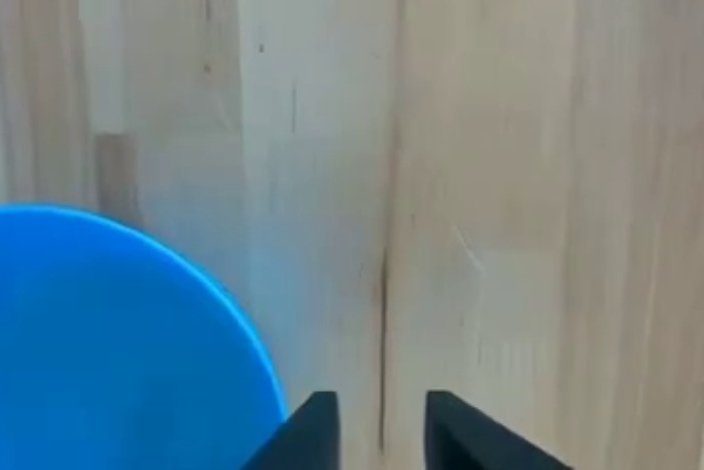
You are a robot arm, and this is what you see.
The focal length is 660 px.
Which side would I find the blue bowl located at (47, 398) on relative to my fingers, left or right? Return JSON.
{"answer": "left"}

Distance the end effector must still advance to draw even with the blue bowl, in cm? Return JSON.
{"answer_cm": 8.2}

